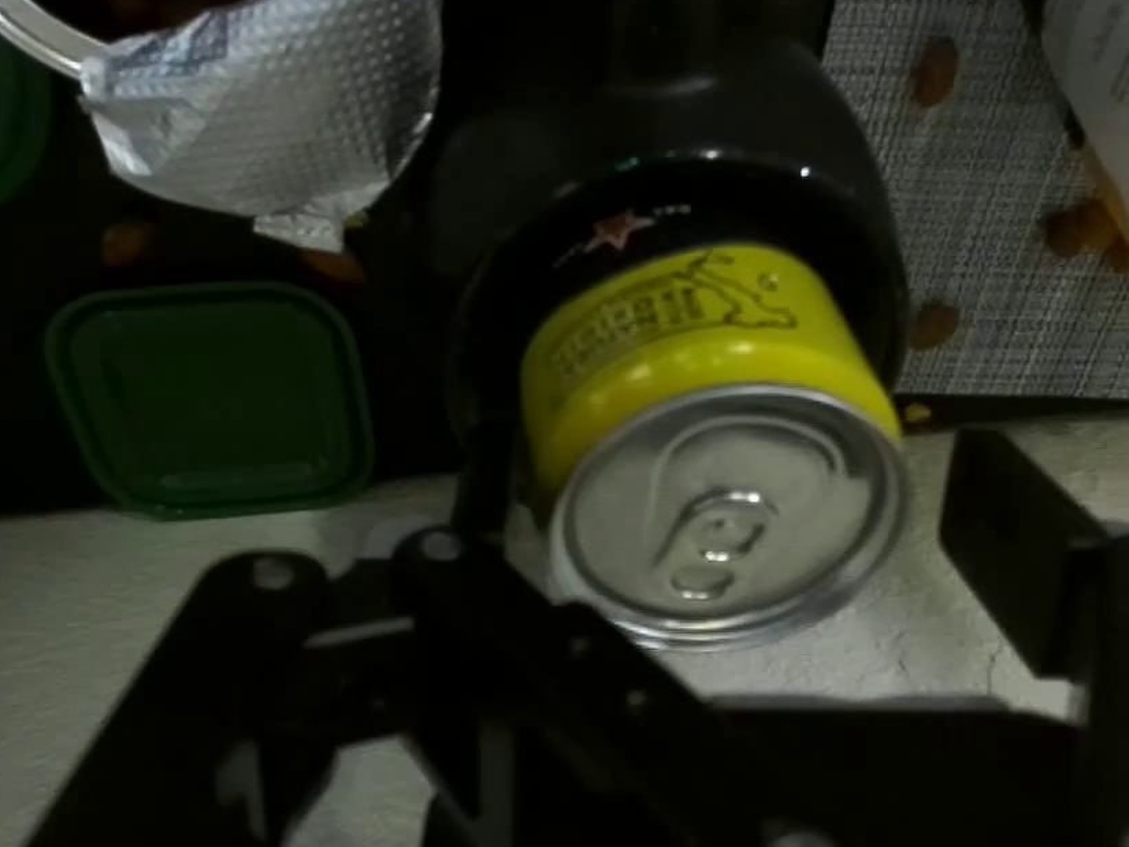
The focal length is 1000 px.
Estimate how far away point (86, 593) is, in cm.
31.7
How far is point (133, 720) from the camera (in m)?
0.090
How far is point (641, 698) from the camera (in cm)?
8.7
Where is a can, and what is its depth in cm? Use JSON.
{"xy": [705, 404], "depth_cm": 13.4}
